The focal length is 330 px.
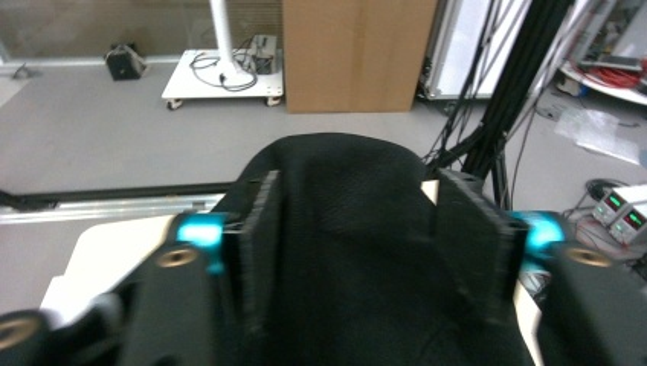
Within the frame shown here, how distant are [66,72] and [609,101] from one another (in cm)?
364.7

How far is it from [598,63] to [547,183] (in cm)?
123.0

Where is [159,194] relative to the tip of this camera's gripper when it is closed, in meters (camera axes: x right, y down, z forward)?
(-0.685, 0.044, 1.250)

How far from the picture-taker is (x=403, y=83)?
185.9cm

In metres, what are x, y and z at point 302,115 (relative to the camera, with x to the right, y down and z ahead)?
(-0.119, -0.384, 1.903)

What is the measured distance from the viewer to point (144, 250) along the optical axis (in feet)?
1.519

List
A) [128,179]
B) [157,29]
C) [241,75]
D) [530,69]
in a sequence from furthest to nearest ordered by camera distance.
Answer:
[157,29]
[241,75]
[128,179]
[530,69]

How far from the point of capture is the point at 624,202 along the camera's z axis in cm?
129.3

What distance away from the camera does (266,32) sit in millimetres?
2243

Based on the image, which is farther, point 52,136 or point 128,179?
point 52,136

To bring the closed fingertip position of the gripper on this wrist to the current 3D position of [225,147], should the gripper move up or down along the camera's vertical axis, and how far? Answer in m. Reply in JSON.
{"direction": "up", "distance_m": 0.183}

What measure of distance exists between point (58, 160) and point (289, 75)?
119.0cm

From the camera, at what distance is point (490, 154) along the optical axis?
1271 millimetres

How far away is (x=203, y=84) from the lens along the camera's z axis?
1.959 meters

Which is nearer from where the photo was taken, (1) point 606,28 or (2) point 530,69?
(2) point 530,69

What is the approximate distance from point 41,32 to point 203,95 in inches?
50.76

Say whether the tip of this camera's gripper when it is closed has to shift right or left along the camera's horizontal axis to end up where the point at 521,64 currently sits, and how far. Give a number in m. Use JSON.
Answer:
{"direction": "right", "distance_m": 0.633}

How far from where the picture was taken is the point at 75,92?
2.010m

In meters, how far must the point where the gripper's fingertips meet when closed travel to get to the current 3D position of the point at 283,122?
1.780

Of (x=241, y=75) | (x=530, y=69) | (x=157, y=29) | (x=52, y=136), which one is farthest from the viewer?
(x=157, y=29)

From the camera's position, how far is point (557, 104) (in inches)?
85.66

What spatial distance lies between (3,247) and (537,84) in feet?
6.624

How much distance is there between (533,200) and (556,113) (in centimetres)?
92.4

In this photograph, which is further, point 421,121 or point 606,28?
point 606,28

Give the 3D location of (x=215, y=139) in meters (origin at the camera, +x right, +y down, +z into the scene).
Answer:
(-0.553, -0.219, 1.704)

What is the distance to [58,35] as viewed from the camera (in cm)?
217.9

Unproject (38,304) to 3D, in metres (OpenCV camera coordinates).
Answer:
(-0.902, 0.387, 1.044)
